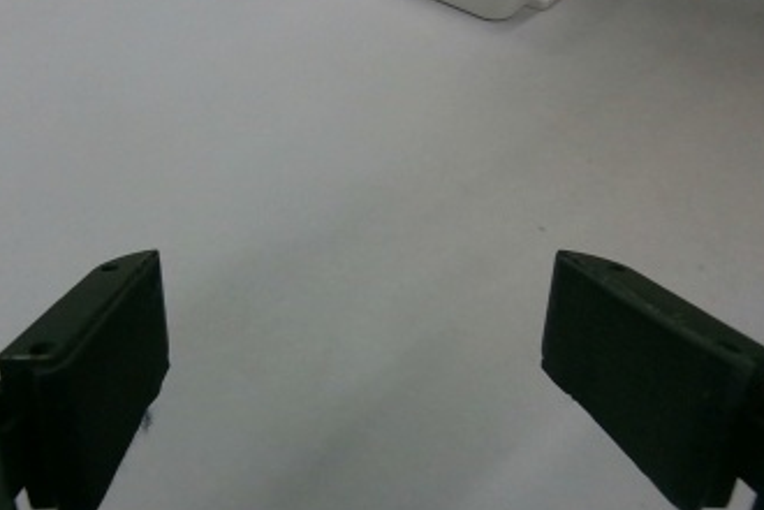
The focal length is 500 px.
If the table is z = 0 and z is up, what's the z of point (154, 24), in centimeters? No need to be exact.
Its height is 0cm.
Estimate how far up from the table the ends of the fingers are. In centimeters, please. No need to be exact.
The tips are 6cm up.
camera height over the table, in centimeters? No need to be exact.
It's 16cm up.
